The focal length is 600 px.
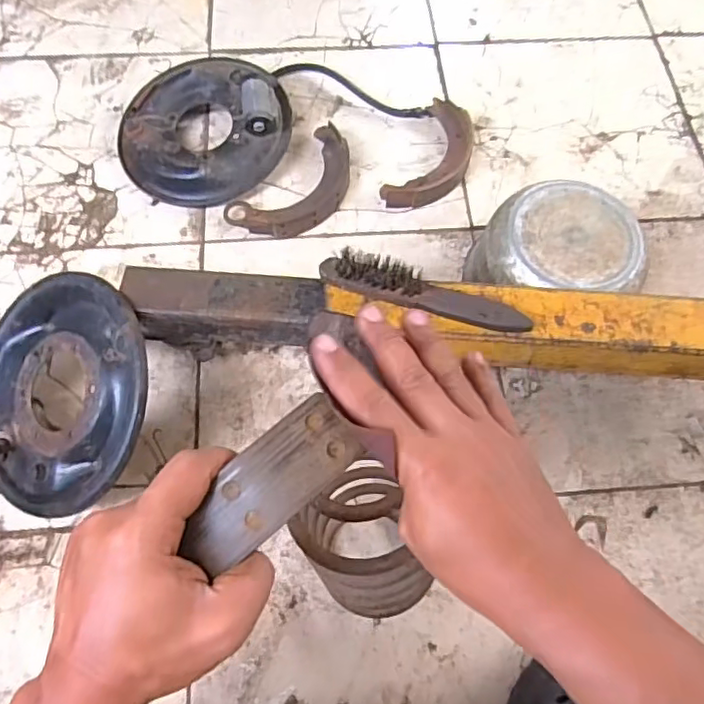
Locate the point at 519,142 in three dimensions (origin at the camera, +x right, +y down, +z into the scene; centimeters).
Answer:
(27.1, -33.8, 97.7)

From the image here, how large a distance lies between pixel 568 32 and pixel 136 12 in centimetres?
77.5

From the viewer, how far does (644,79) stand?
1038 millimetres

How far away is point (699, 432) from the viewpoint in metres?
0.789

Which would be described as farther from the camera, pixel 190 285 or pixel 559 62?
pixel 559 62

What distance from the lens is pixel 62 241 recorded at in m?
0.894

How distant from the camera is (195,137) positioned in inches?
38.17

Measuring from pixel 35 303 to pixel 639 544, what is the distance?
2.565 ft

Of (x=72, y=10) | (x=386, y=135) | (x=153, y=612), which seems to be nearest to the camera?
(x=153, y=612)

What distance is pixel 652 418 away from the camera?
0.788 metres

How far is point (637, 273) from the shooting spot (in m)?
0.740

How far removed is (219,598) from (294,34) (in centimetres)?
103.5

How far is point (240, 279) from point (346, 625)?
0.407m

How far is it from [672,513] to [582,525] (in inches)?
4.52

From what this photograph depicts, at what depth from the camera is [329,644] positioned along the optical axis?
673mm

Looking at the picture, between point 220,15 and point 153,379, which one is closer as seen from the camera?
point 153,379

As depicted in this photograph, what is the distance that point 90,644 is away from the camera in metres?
0.254

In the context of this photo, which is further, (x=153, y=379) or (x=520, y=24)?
(x=520, y=24)

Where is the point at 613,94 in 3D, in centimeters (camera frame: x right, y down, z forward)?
(44.1, -43.4, 102.0)

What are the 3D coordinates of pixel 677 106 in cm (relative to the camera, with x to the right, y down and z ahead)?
(54.4, -41.1, 101.1)

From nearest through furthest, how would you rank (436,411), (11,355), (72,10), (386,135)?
(436,411)
(11,355)
(386,135)
(72,10)

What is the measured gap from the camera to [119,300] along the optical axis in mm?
659

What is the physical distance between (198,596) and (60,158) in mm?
890
